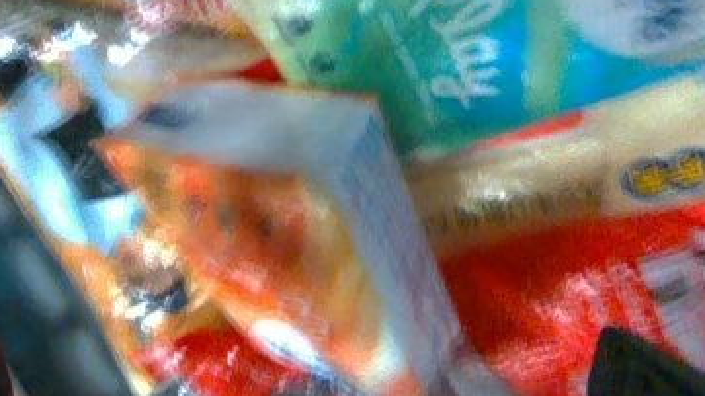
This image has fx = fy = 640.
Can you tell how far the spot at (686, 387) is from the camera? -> About 8.2 cm
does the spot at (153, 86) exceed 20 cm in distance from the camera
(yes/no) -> No
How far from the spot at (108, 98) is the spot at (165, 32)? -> About 2.4 cm
